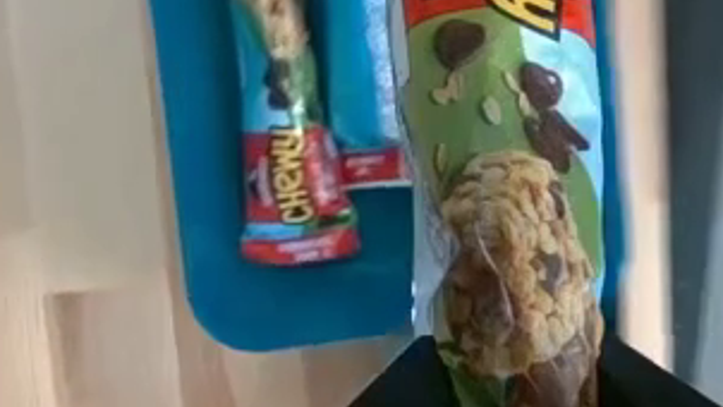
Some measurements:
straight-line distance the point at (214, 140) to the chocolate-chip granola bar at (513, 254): 19.3 cm
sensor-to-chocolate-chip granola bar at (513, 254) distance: 9.1 cm
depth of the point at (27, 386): 28.6 cm
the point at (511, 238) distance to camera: 9.2 cm
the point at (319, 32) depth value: 25.2 cm
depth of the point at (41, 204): 28.2 cm
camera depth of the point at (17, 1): 27.8 cm
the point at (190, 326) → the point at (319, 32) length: 11.6 cm
